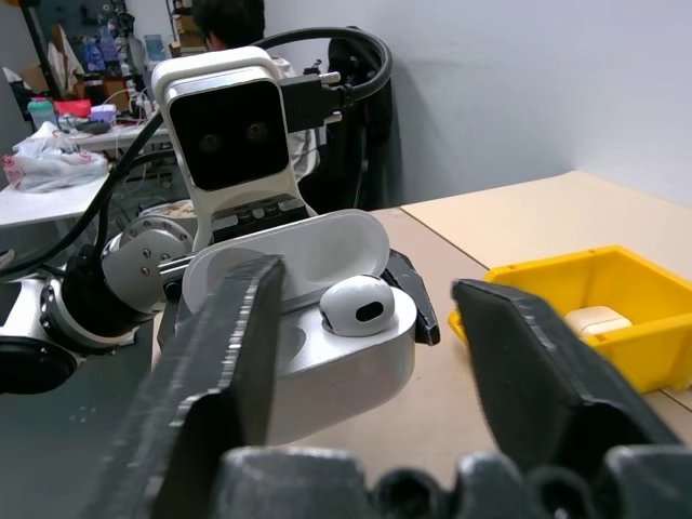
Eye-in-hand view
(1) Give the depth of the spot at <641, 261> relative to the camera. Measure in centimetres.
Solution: Around 37.8cm
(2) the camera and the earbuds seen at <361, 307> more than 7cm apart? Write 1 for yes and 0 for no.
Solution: 1
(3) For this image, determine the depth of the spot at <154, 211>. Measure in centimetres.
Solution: Around 25.7cm
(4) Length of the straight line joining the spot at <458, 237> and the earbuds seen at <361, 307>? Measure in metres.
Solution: Around 0.547m
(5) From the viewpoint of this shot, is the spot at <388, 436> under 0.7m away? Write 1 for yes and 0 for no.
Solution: 1
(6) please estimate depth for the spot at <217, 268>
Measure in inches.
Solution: Around 5.4in
